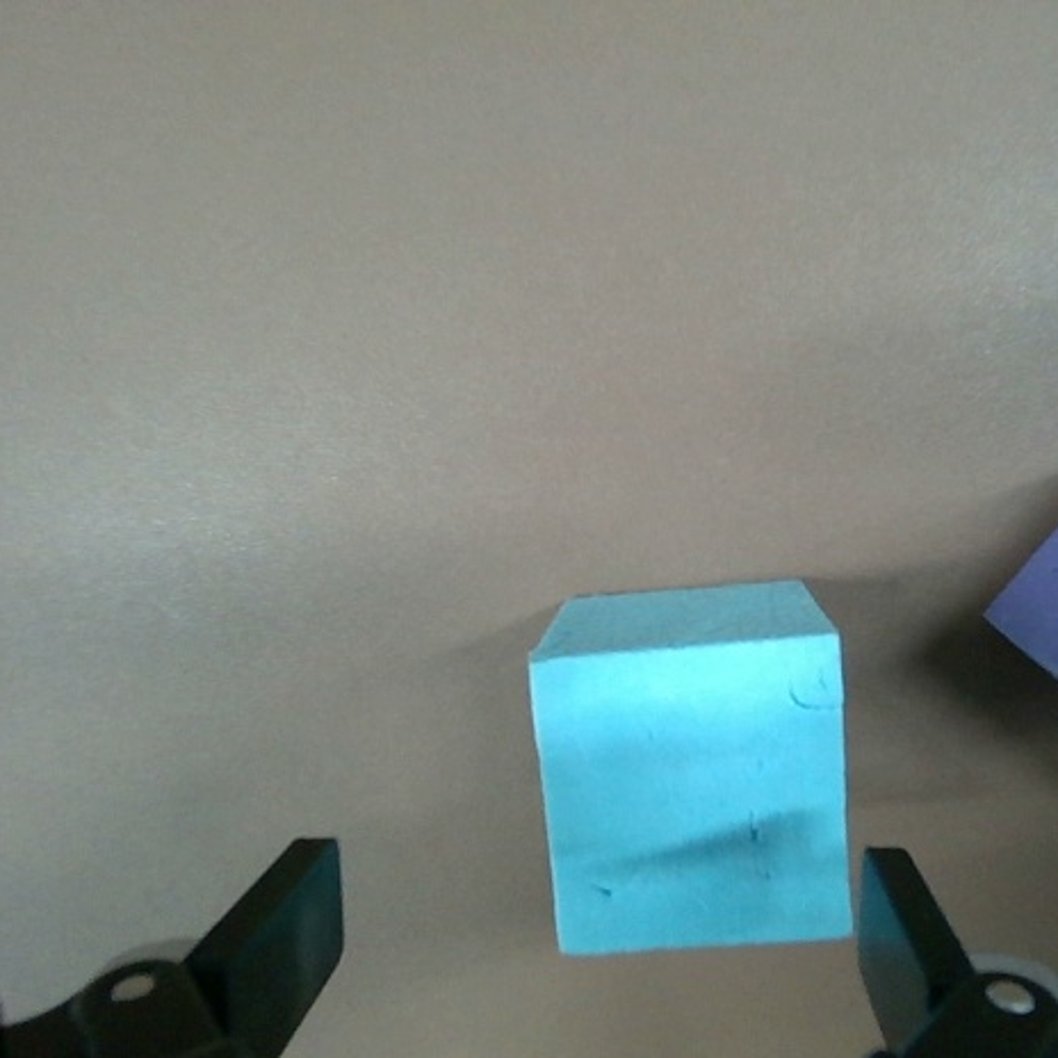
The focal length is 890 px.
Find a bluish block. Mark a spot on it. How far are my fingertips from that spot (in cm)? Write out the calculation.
Where the fingertips would meet: pixel (601, 891), depth ≈ 16.4 cm
Bluish block: pixel (687, 705), depth ≈ 16.4 cm
Ahead = object depth − fingertip depth = 16.4 − 16.4 = 0.0 cm
Right of the fingertips ≈ 1.6 cm
Down from the fingertips ≈ -3.5 cm
Total distance = √(ahead² + right² + down²) = √(0.0² + 1.6² + (-3.5)²) = 3.8 cm
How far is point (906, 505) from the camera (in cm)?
21.5
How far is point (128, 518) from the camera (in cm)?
22.4
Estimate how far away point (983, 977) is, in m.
0.11
